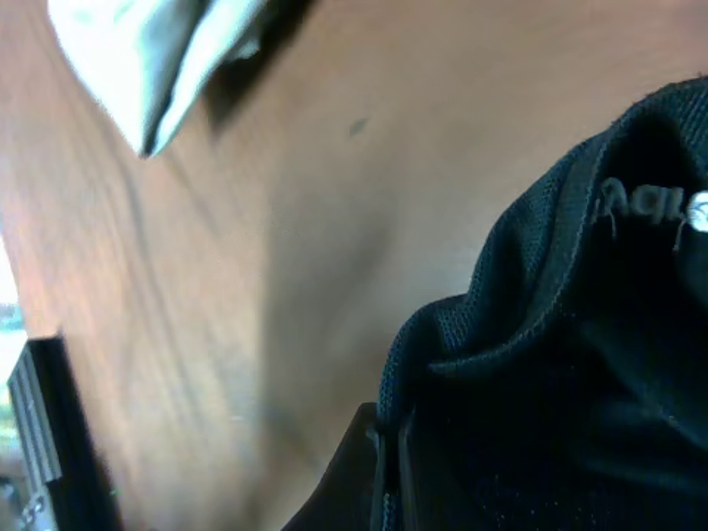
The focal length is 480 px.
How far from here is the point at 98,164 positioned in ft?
1.083

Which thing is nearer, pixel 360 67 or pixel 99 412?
pixel 360 67

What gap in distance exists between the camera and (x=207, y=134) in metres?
0.246

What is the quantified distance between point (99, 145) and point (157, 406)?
176mm

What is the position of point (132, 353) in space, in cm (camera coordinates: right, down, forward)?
(-13.2, 5.2, 29.7)

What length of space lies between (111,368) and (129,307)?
0.153 ft

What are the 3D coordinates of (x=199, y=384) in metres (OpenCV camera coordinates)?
(-0.077, 0.060, 0.249)

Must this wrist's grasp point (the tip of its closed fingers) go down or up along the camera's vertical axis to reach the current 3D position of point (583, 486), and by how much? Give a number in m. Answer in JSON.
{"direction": "down", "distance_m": 0.018}

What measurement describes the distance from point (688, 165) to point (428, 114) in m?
0.082

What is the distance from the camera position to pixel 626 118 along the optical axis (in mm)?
97

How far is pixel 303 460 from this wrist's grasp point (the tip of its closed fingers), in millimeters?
118

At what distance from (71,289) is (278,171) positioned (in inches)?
9.08

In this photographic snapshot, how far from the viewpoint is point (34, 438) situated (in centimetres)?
34.0

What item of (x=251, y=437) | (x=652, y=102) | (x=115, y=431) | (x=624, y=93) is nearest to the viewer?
(x=652, y=102)

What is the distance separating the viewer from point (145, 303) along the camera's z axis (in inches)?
11.27

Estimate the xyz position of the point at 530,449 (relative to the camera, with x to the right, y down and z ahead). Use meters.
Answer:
(0.042, 0.044, 0.110)

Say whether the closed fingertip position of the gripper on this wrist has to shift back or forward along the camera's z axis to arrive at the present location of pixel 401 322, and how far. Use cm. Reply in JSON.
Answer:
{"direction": "forward", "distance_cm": 7.1}

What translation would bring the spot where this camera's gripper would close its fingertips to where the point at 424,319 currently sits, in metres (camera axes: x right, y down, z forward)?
(0.007, -0.023, 0.005)

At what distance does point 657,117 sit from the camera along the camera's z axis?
0.096 m

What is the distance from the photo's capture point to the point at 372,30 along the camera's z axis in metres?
0.175

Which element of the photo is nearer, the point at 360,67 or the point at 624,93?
the point at 624,93

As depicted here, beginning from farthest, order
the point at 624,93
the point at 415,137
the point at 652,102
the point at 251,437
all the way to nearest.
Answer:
the point at 251,437 > the point at 415,137 > the point at 624,93 > the point at 652,102

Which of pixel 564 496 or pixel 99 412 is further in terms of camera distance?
pixel 99 412

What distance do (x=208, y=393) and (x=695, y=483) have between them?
0.678 ft

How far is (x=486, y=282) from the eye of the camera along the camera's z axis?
0.104m

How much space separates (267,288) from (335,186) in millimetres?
57

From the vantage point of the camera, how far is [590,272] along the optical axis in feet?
0.355
